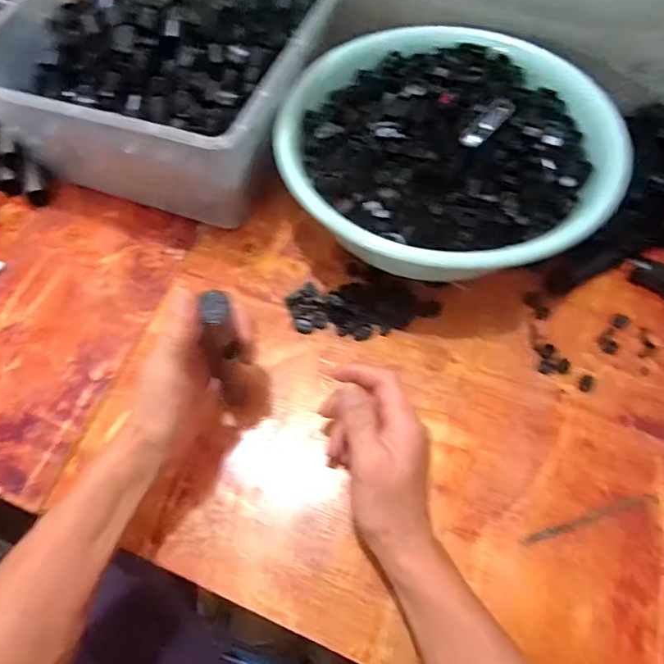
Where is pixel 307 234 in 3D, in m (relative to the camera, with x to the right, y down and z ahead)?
(-0.027, -0.104, 0.534)

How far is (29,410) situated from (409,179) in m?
0.405

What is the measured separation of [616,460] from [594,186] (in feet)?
0.753

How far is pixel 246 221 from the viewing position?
536 millimetres

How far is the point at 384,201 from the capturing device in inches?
17.76

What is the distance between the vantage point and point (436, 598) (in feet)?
1.135

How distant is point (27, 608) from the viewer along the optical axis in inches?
11.92

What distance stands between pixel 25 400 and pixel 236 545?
0.237 meters

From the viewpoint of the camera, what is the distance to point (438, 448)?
447 millimetres

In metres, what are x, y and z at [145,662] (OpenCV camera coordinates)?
(-0.191, 0.337, 0.500)

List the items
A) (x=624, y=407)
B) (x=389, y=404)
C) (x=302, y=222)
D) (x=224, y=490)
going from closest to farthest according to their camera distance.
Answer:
1. (x=389, y=404)
2. (x=224, y=490)
3. (x=624, y=407)
4. (x=302, y=222)

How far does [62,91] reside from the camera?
48.3cm

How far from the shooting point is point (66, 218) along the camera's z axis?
1.716ft

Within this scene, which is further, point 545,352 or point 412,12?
point 412,12

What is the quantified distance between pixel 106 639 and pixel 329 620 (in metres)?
0.269

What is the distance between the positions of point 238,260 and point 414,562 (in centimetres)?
32.3

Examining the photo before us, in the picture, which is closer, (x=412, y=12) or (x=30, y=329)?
(x=30, y=329)

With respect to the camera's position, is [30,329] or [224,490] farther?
[30,329]

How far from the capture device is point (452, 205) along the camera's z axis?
18.29 inches

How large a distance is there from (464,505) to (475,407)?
8.5 cm

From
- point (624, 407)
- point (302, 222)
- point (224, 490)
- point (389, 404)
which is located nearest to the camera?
point (389, 404)

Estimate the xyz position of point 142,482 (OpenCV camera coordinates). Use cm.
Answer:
(-13.0, 10.2, 33.2)

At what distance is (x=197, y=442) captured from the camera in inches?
16.78
